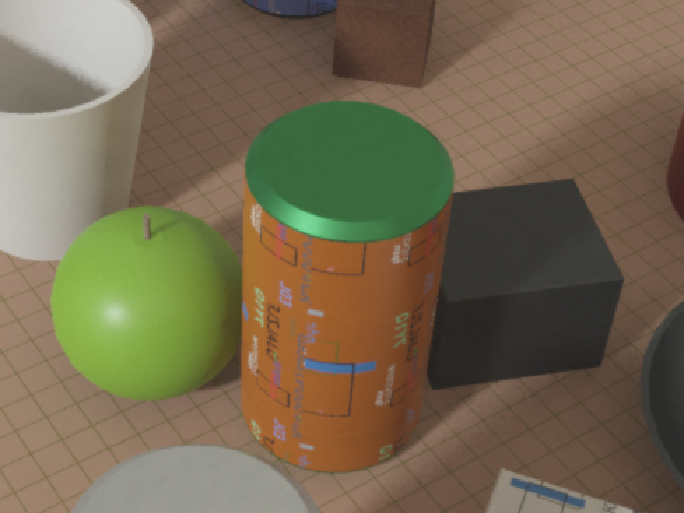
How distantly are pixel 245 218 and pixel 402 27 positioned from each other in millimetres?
222

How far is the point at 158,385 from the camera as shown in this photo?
0.517m

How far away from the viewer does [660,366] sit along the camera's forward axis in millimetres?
545

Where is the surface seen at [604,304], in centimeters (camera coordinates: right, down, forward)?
(9.6, 1.7, 54.6)

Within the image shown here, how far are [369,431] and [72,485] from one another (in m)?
0.106

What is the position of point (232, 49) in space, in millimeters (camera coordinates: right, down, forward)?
(-52, -98, 703)

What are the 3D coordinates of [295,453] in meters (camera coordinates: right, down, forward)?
(-0.016, 0.069, 0.520)

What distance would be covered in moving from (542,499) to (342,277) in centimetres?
10.6

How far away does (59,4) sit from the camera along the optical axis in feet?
1.952

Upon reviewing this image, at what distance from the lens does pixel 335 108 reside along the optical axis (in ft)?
1.583

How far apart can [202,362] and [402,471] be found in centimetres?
8.2

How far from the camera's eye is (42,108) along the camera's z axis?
24.48 inches

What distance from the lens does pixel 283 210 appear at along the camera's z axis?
44.9 centimetres

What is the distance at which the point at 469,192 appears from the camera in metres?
0.566

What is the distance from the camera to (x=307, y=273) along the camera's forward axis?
1.501ft

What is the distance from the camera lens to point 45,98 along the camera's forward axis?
619 millimetres
